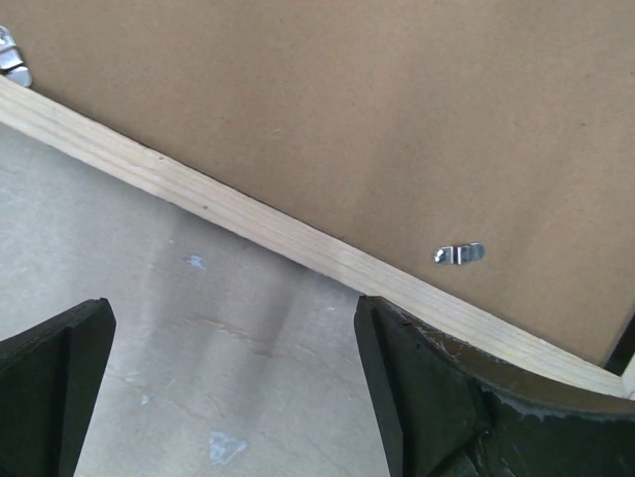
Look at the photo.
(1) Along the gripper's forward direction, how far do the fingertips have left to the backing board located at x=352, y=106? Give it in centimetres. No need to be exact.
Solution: roughly 7 cm
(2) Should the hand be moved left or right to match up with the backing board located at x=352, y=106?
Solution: right
